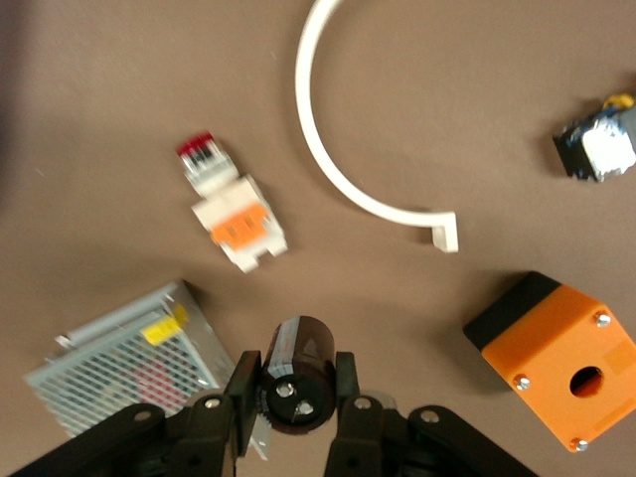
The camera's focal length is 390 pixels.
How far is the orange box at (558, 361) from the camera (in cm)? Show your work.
Real size ≈ 7.0 cm
Edge pixels: (519, 394), (613, 315)
Size in the image = √((613 − 519)² + (394 − 315)²) = 123 px
Depth = focal length × real size ÷ size in the image = 390 × 7.0 ÷ 123 = 22.2 cm
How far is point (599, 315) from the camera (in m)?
0.219
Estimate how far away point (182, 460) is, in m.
0.085
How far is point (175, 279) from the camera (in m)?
0.257
